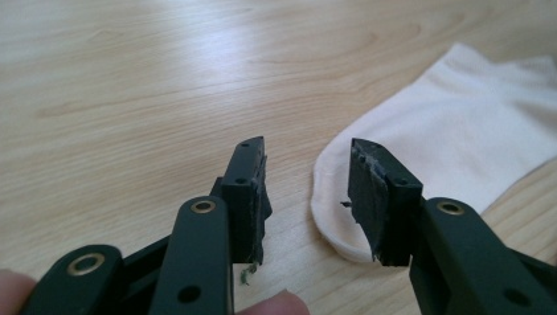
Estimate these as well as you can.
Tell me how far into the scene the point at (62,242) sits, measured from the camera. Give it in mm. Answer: The point at (62,242) sits about 112 mm away.
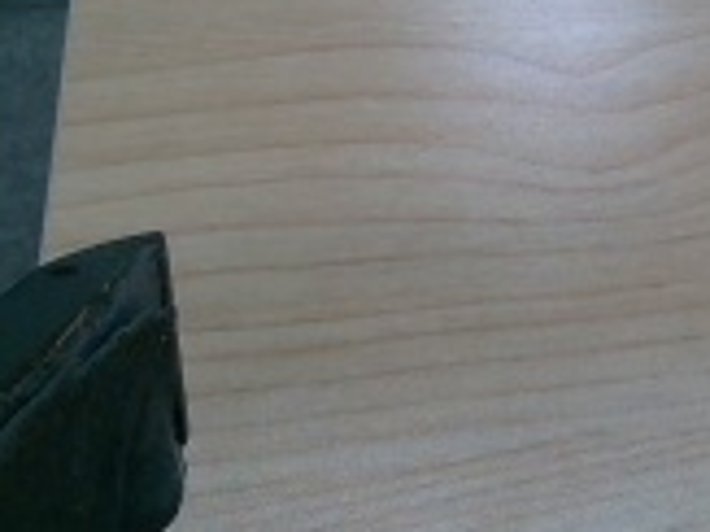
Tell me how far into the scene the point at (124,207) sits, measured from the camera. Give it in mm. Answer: The point at (124,207) sits about 155 mm away.
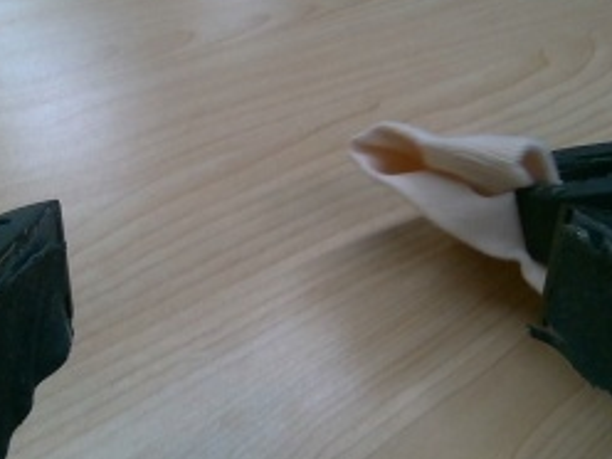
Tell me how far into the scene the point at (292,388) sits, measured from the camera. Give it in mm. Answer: The point at (292,388) sits about 153 mm away.
